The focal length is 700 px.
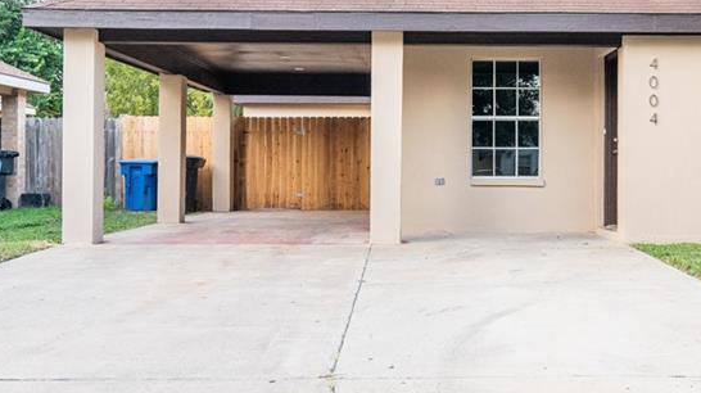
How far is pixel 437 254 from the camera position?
26.5 feet

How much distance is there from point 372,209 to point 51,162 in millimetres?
9427

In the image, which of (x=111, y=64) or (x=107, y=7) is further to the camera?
(x=111, y=64)

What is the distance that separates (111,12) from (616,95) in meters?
6.82

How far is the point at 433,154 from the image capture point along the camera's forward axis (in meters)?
10.2

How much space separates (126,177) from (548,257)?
9.98 metres

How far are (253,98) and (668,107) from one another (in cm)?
1025

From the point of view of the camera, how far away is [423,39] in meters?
9.25

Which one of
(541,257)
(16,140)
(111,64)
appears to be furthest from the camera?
(111,64)

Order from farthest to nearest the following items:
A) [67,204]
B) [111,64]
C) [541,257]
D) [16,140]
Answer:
[111,64] → [16,140] → [67,204] → [541,257]

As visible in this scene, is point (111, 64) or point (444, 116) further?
point (111, 64)

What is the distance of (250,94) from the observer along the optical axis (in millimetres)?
15023

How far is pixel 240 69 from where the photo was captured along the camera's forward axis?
14090 mm

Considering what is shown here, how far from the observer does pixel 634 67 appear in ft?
28.2

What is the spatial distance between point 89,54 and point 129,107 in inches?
826

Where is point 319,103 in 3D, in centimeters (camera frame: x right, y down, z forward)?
(-72, -225, 1703)

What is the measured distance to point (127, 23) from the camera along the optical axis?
29.2 feet

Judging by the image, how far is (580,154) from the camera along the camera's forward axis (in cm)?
1004

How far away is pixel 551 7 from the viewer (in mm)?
8449

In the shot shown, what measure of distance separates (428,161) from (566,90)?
2.29 m

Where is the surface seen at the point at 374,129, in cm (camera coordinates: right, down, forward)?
(32, -86, 890)

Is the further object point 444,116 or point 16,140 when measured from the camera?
point 16,140

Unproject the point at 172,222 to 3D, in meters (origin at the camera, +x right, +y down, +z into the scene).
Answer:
(-3.01, 0.43, 12.52)
